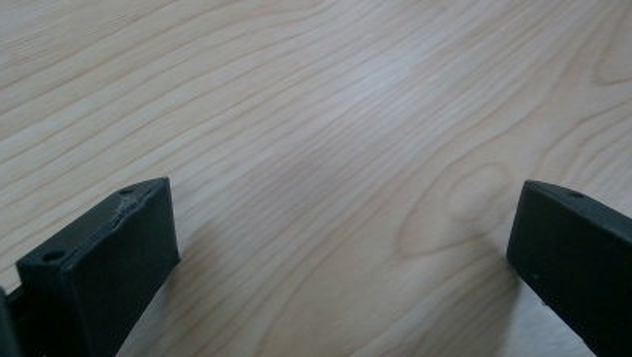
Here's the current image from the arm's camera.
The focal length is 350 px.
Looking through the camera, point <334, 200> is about 0.105 metres away.
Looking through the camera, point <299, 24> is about 0.135 metres away.
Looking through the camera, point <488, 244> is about 0.099 metres away.
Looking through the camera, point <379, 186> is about 0.107 metres away.
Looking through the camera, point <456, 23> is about 0.136 metres away.
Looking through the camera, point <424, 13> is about 0.138 metres away.
